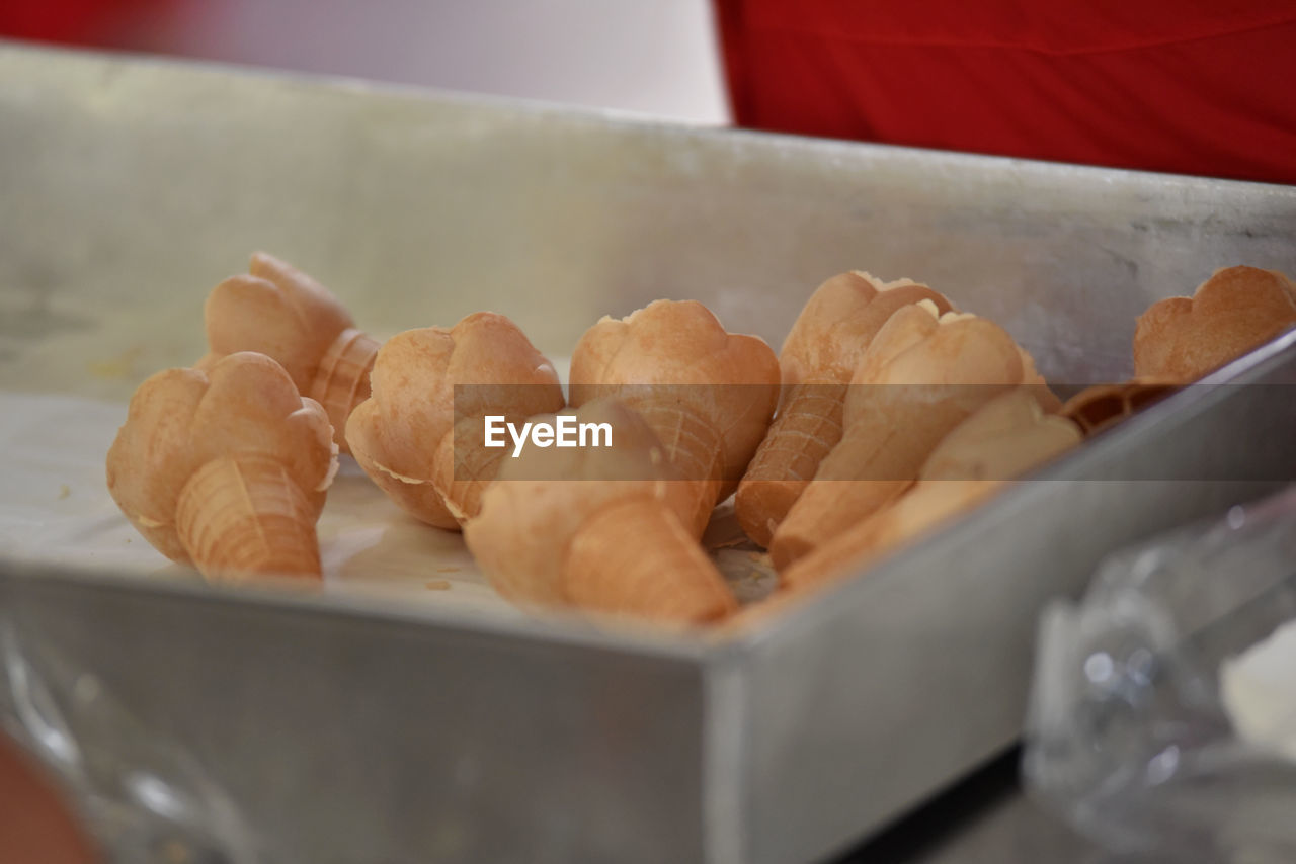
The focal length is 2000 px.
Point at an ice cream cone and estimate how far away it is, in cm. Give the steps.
Pixel: (947, 482)
Opposite edges: (783, 588), (1055, 415)
Size in pixels = √((1055 - 783)² + (588 - 415)²) = 322 px
Actual size ≈ 9.5 cm
Distance = focal length · actual size / size in pixels = 2000 · 9.5 / 322 = 59.0 cm
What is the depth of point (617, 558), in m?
0.57
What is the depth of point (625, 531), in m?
0.58
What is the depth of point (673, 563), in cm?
57.2
